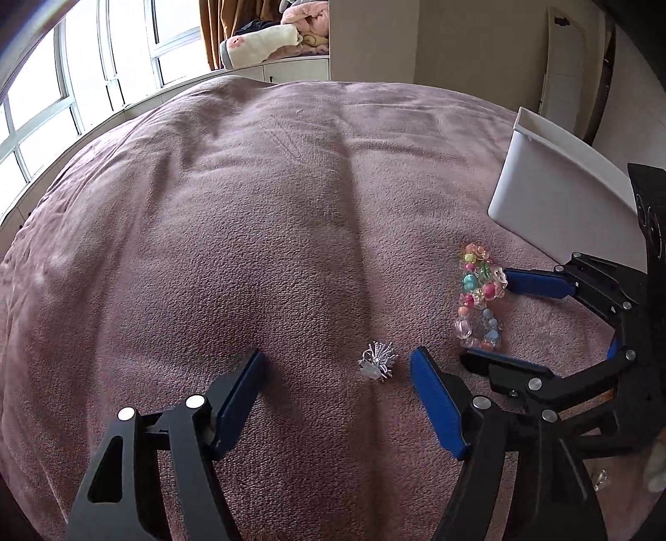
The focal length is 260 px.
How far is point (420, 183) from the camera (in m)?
0.212
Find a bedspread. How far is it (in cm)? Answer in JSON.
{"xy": [250, 208], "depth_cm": 16.5}
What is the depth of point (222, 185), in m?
0.181
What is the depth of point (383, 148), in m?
0.253
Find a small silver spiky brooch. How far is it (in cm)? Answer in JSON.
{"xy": [377, 360], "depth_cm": 11.8}
